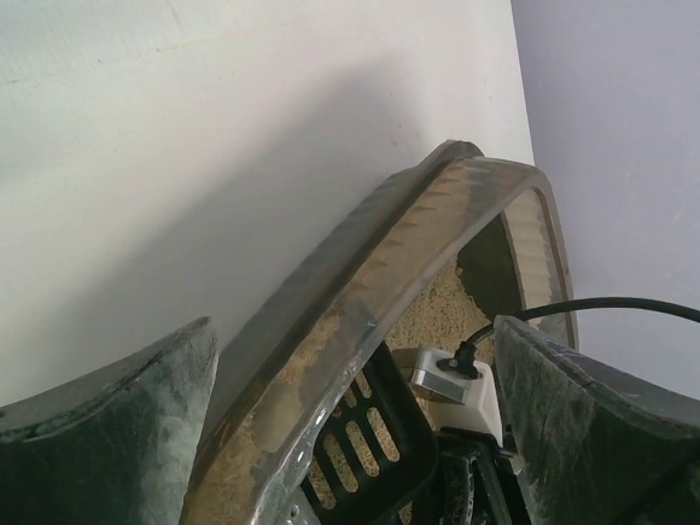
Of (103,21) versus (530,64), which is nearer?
(103,21)

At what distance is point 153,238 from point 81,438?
0.16 metres

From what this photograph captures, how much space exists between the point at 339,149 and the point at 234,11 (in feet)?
0.35

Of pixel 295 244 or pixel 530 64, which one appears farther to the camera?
pixel 530 64

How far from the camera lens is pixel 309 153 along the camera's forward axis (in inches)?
12.02

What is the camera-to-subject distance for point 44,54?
0.19 m

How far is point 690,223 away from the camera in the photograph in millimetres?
652

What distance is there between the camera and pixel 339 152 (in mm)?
330

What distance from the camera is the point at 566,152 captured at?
0.70 m

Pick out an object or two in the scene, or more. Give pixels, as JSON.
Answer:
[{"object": "slotted scoop", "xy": [359, 442]}]

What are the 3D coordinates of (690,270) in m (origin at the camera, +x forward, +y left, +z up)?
(0.680, -0.507, -0.012)

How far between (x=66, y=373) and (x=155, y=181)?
3.64 inches

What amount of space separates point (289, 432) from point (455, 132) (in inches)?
14.61

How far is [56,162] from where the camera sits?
0.19 metres

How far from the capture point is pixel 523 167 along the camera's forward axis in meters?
0.31

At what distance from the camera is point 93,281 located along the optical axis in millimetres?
203

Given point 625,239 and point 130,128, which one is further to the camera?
point 625,239

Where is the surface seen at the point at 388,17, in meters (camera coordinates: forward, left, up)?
(0.372, -0.030, 0.194)
